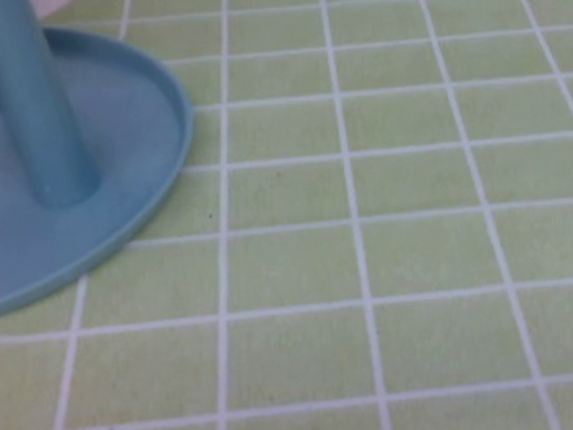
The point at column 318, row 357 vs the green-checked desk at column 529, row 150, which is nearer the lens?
For the point at column 318, row 357 versus the green-checked desk at column 529, row 150, closer to the camera is the point at column 318, row 357.
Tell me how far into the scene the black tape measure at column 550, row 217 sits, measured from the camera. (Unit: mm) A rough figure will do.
I can't find the black tape measure in this picture.
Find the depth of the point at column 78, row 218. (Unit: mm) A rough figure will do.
Seen from the camera, the point at column 78, row 218 lies at a depth of 382 millimeters.
